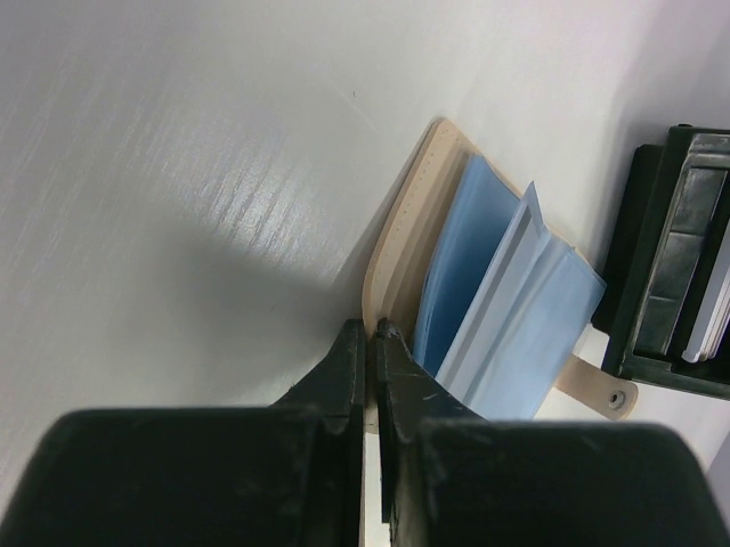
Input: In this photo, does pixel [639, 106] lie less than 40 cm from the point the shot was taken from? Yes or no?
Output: Yes.
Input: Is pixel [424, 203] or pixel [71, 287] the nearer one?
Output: pixel [71, 287]
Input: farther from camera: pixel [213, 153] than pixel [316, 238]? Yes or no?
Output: No.
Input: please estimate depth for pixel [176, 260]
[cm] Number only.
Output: 11.0
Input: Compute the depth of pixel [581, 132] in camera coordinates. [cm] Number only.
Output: 19.2
